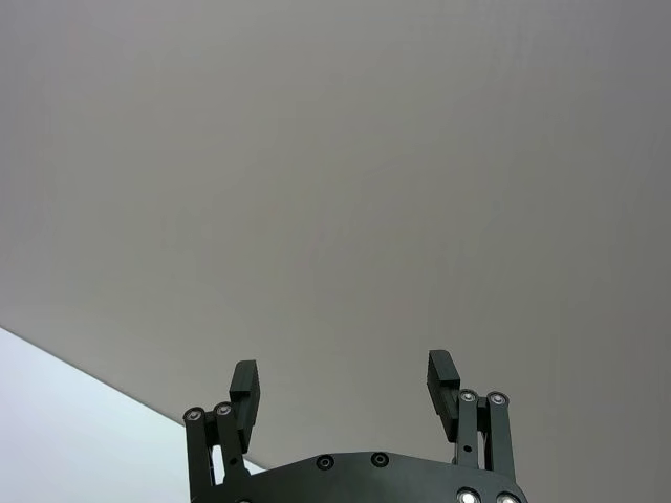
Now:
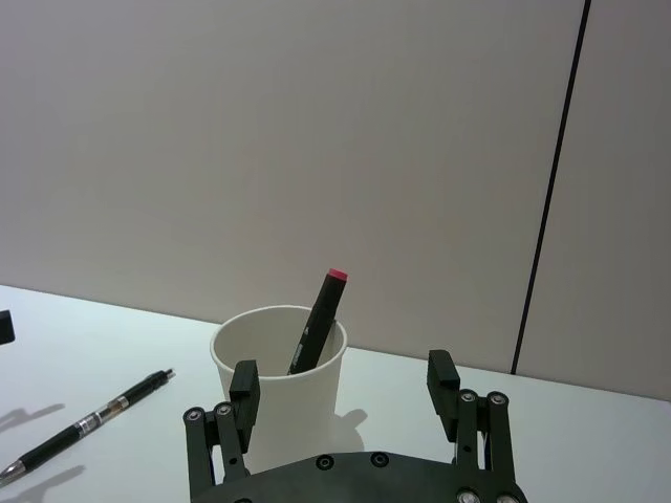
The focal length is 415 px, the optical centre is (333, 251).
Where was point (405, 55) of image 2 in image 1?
[600, 164]
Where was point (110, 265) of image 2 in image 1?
[131, 342]
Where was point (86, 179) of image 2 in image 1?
[132, 235]
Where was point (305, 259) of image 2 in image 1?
[380, 407]
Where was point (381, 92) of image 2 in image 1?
[549, 209]
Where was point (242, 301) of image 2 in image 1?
[280, 436]
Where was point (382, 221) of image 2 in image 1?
[509, 387]
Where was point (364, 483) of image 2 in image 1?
on the gripper
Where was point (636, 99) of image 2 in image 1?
out of view
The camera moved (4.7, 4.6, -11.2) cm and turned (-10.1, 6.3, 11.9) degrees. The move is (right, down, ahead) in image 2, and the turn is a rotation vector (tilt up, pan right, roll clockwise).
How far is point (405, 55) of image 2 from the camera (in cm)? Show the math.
Same point in image 1: (600, 164)
Lens distortion: small
Without the rotation = (600, 164) rotated by (10.1, -6.3, -11.9) degrees = (524, 42)
Parallax in x = 524 - 405 = 119 px
Pixels from centre = 524 - 333 = 191 px
Depth = (focal length × move right - pixels from centre × move ahead) / parallax = (415 × 4.7 - 191 × (-11.2)) / 119 = (1950.5 - (-2139.2)) / 119 = 4089.7 / 119 = 34.4 cm
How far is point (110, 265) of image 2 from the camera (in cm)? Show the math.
Same point in image 1: (131, 342)
Lens distortion: small
Without the rotation = (131, 342) rotated by (10.1, -6.3, -11.9) degrees = (96, 316)
Parallax in y = 316 - 265 = 51 px
Pixels from centre = 316 - 251 = 65 px
Depth = (focal length × move down - pixels from centre × move ahead) / parallax = (415 × 4.6 - 65 × (-11.2)) / 51 = (1909 - (-728)) / 51 = 2637 / 51 = 51.7 cm
